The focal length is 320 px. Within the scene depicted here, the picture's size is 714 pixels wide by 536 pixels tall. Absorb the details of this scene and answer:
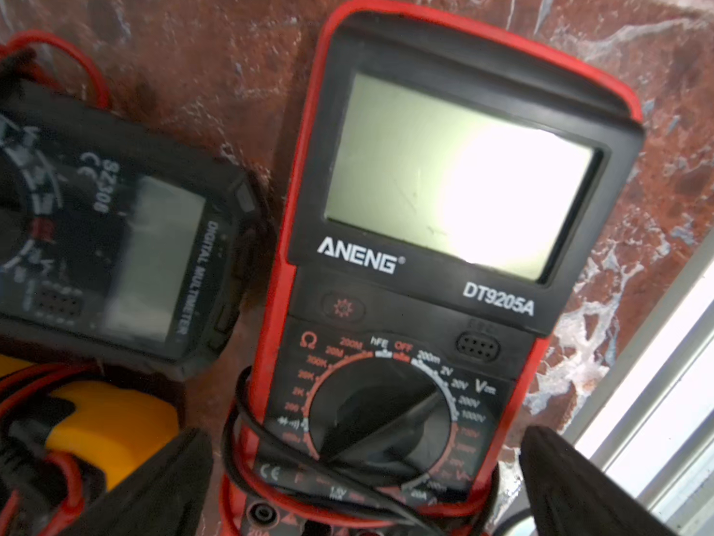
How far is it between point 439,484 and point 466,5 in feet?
0.470

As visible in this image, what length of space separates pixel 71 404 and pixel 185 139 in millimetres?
97

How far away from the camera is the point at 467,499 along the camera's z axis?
0.358 ft

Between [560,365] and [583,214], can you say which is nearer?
[583,214]

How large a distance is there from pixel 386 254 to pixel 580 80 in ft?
0.203

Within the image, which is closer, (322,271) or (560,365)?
(322,271)

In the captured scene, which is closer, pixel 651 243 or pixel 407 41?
pixel 407 41

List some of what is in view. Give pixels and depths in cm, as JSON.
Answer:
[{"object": "red multimeter", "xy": [431, 273], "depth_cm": 8.9}, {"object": "yellow clamp meter", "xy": [104, 419], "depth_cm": 11.5}]

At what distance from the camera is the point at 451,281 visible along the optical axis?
0.089 meters

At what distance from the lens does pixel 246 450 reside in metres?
0.107

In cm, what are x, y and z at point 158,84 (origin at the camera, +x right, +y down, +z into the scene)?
(-6.8, -5.9, 11.1)

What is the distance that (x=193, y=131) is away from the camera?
11.5 centimetres

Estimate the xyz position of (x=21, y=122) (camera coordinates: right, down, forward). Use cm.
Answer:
(-8.4, -3.4, 8.2)

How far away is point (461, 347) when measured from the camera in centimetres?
9.5

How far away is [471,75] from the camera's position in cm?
7.5

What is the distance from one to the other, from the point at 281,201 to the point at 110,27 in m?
0.075

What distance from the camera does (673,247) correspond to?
0.377ft

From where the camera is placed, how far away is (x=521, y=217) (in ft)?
0.273
